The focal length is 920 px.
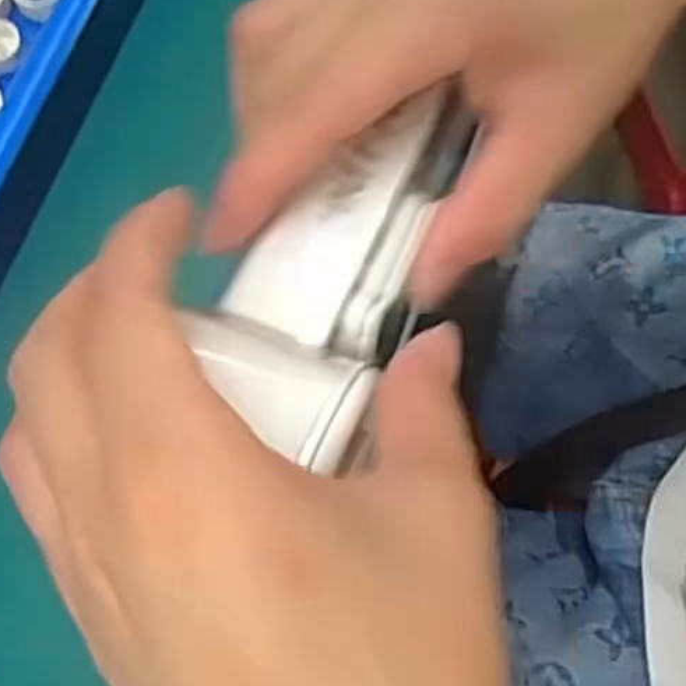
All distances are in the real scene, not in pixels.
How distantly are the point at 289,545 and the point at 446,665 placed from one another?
1.29 inches

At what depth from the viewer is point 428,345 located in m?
0.215

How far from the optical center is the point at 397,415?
19.4 cm

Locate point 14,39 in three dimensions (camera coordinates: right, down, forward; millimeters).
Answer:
(-111, -102, 317)

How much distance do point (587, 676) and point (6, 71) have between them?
1.137 ft

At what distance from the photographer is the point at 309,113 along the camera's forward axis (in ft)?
0.737

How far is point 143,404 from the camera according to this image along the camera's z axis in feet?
0.526

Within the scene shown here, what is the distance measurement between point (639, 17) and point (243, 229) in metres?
0.112

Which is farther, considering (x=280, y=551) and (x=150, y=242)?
(x=150, y=242)

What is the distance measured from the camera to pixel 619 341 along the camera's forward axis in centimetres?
47.5

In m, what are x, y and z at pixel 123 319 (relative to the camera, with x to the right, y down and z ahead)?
(-0.041, -0.004, 0.172)

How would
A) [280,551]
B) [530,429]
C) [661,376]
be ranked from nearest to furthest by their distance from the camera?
1. [280,551]
2. [661,376]
3. [530,429]

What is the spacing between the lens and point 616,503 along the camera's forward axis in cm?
45.7

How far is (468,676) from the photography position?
15.1 centimetres

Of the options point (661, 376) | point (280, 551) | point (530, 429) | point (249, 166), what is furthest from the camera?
point (530, 429)

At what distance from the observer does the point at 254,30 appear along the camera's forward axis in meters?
0.251

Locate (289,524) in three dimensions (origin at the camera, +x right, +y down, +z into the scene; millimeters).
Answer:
(-9, 31, 157)

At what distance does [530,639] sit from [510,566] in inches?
1.82

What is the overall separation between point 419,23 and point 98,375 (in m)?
0.112

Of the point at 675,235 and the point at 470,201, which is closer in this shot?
the point at 470,201

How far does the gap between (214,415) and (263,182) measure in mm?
87

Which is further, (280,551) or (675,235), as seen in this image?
(675,235)

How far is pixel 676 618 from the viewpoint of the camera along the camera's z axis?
1.373 ft
